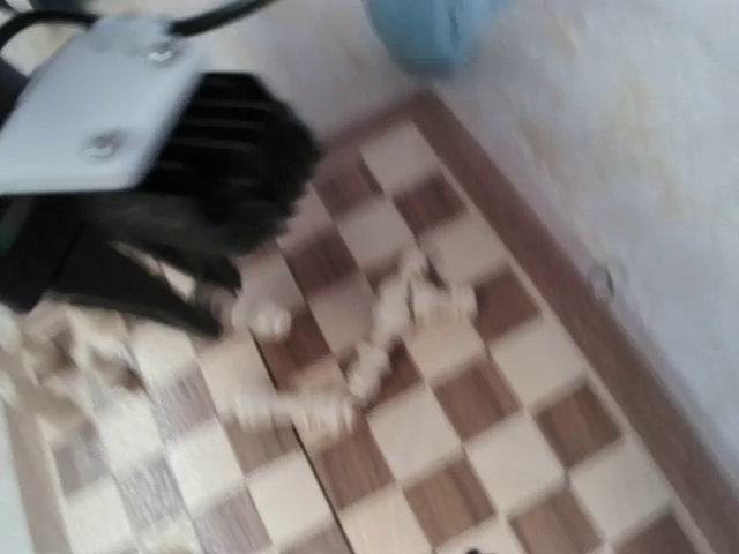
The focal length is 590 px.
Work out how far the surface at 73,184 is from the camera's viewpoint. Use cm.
I'd say 11 cm.

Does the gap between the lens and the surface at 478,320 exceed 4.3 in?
Yes.

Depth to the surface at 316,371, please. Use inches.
Close to 10 in.

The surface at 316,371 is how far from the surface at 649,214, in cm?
~19 cm

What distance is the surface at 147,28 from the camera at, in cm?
13 cm.

